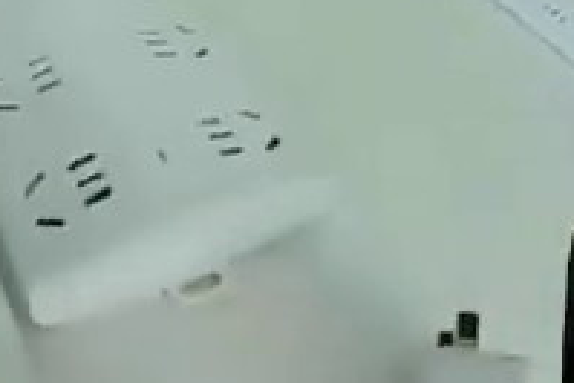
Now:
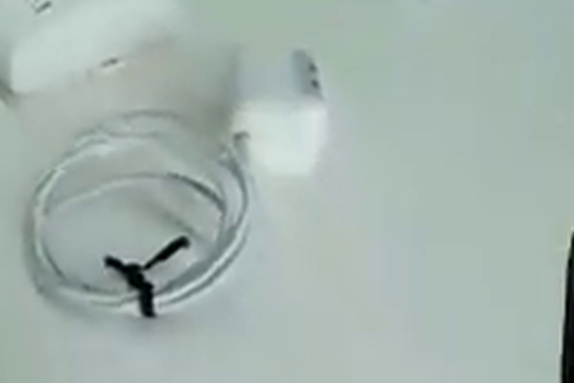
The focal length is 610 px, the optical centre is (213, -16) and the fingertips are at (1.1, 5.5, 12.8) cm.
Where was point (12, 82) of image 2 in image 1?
[33, 310]
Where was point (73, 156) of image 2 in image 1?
out of view
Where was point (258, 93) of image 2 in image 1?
out of view
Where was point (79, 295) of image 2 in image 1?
out of view
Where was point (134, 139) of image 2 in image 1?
out of view
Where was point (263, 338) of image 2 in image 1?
out of view
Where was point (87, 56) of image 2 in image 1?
[165, 273]
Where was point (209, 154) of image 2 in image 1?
out of view
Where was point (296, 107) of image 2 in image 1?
out of view
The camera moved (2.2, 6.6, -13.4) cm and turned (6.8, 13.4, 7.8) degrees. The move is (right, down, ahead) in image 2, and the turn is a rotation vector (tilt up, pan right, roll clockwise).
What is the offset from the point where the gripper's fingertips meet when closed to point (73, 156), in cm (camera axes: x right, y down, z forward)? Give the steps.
In image 1: out of view, so can't triangulate
Depth ≈ 20.0 cm
Right of the camera ≈ -4.8 cm
Down from the camera ≈ 6.0 cm
Offset = (right, down, depth) - fingertips = (-4.8, 6.0, 20.0) - (1.1, 5.5, 12.8) = (-5.9, 0.5, 7.2) cm
If I closed now, would that point be between the fingertips? no
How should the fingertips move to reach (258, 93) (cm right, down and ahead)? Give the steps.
In image 1: out of view, so can't triangulate
Depth ≈ 21.1 cm
Right of the camera = (x - centre x) * depth / focal length = (258 - 213) * 21.1 / 610 = 1.6 cm
Down from the camera = (y - centre y) * depth / focal length = (93 - (-16)) * 21.1 / 610 = 3.8 cm
Offset = (right, down, depth) - fingertips = (1.6, 3.8, 21.1) - (1.1, 5.5, 12.8) = (0.5, -1.7, 8.3) cm
If I closed now, would that point be between the fingertips? no
